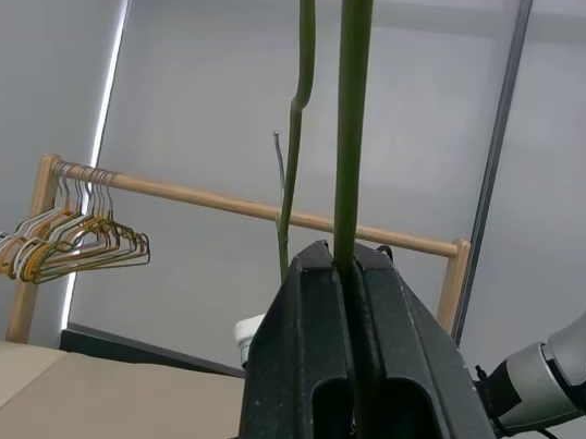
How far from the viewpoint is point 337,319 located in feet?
0.219

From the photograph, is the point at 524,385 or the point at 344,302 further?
the point at 524,385

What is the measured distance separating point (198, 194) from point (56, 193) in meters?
0.250

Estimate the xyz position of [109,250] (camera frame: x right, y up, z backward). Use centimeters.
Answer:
(-35.2, -5.9, -81.7)

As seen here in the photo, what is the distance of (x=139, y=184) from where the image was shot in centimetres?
77.4

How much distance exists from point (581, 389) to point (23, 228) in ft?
2.521

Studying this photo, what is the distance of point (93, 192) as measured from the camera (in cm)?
77.1

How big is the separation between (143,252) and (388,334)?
860 mm

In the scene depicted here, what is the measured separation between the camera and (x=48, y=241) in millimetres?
676

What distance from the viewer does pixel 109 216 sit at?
0.783 meters

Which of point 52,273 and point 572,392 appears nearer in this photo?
point 572,392

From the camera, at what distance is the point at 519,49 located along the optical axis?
53.49 inches

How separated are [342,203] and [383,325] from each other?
2.4 cm

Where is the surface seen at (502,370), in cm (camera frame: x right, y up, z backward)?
(19.1, -13.9, -38.4)

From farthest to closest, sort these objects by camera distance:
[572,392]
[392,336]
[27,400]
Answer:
[27,400] > [572,392] > [392,336]

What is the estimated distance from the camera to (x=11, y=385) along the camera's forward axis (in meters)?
0.577

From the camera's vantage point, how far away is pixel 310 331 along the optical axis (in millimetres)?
65

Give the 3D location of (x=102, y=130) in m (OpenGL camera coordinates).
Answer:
(-0.663, 0.312, -1.498)

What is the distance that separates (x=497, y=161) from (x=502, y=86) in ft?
0.797

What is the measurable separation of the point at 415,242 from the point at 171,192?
1.486 feet

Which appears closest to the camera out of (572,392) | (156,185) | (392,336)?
(392,336)

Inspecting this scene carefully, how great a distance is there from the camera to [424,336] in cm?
6.7
